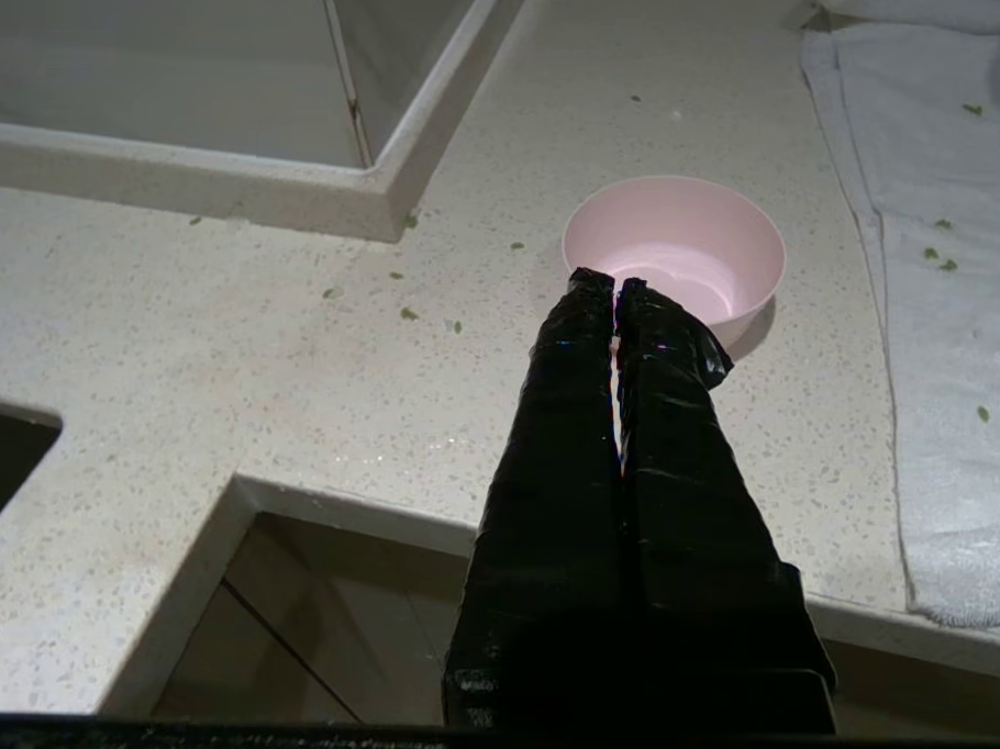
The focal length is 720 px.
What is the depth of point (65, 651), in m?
0.298
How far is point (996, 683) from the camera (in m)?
0.316
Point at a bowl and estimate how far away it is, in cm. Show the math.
Position in the image: (674, 249)
Edge pixels: (588, 197), (775, 289)
Size in pixels = √((775 - 588)² + (289 - 197)²) = 208 px
Physical size ≈ 12.6 cm
Depth = focal length × physical size / size in pixels = 720 × 12.6 / 208 = 43.6 cm
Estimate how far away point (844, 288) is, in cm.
40.8
